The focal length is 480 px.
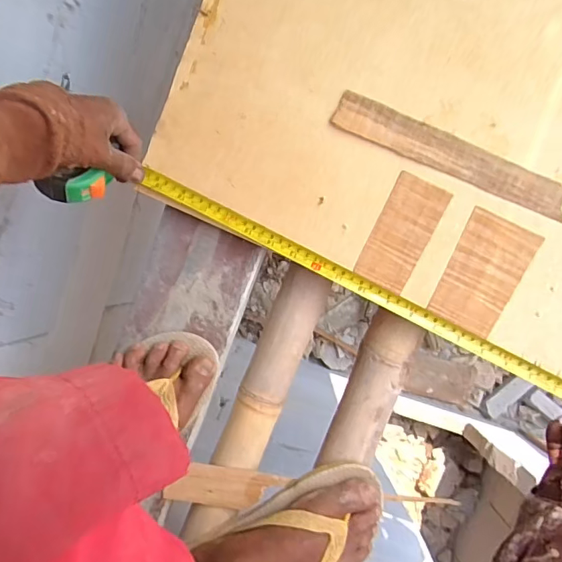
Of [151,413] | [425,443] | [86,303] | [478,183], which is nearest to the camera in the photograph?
[151,413]

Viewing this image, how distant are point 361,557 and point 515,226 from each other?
1.178ft

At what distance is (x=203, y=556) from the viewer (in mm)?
475

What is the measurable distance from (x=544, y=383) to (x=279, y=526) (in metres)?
0.288

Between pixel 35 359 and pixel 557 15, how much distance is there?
2.562 ft

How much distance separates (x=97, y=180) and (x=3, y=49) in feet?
0.604

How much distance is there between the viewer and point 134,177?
0.477 meters

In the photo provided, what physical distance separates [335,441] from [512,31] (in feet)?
1.401

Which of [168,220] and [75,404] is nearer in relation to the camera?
[75,404]

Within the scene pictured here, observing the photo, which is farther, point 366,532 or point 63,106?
point 366,532

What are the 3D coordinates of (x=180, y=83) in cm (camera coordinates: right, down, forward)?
(-9.9, -19.4, 46.9)

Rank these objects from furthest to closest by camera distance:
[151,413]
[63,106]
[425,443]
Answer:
[425,443], [63,106], [151,413]

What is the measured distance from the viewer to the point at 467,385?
2.284 meters

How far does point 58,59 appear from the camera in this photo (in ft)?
1.889

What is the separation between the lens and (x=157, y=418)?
0.121 m

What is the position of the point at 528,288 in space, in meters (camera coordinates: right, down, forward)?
(0.233, 0.007, 0.453)

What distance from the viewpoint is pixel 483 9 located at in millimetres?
424

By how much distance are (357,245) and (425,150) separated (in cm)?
10.7

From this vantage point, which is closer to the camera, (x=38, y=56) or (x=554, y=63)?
(x=554, y=63)

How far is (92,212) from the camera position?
784mm

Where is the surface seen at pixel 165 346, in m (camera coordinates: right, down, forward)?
(-0.118, 0.067, 0.488)

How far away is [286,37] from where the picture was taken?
45.1 cm

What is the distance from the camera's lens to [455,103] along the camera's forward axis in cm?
43.9
